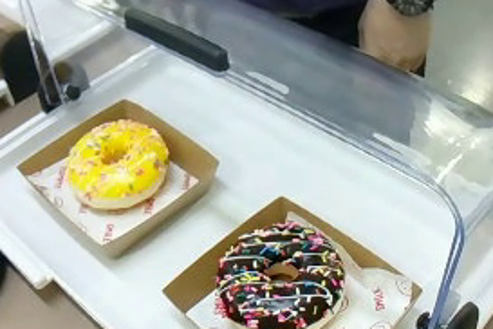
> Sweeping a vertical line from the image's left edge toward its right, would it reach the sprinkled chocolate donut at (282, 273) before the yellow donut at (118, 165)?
No
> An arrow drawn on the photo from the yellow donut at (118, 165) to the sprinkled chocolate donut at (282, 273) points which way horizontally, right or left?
Right
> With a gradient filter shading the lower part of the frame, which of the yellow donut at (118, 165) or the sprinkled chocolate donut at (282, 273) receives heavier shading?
The sprinkled chocolate donut
